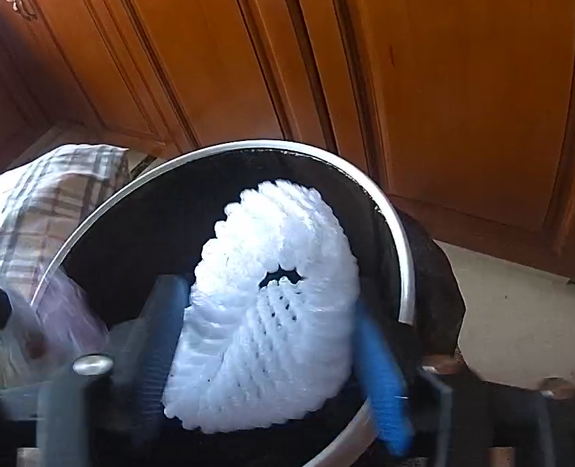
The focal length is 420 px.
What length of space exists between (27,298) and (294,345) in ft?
0.64

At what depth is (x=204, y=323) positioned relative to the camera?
137 mm

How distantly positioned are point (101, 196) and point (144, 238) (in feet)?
0.35

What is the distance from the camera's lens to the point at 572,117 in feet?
1.25

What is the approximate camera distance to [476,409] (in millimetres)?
72

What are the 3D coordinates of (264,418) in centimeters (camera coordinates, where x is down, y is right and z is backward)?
(6.1, -0.7, -12.8)

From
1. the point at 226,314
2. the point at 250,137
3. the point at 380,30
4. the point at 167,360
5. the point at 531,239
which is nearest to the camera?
the point at 167,360

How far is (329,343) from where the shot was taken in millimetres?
126

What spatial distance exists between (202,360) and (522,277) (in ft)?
2.17

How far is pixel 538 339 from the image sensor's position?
0.57 meters

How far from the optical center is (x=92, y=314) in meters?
0.22

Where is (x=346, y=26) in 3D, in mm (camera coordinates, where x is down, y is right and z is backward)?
(-255, 77, -470)

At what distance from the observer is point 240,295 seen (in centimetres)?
14.1

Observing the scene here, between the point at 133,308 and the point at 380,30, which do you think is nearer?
the point at 133,308

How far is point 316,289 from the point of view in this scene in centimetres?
13.5

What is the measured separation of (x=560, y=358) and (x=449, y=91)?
1.472ft

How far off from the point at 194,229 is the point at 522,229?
506 millimetres

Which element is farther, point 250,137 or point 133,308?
point 250,137

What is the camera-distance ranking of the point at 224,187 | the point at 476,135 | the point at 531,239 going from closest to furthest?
the point at 224,187 < the point at 476,135 < the point at 531,239

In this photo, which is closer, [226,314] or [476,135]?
[226,314]

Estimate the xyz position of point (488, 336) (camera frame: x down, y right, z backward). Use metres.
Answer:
(0.172, 0.320, -0.598)

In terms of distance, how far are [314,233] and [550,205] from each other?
0.49m

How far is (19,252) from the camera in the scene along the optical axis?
0.26m
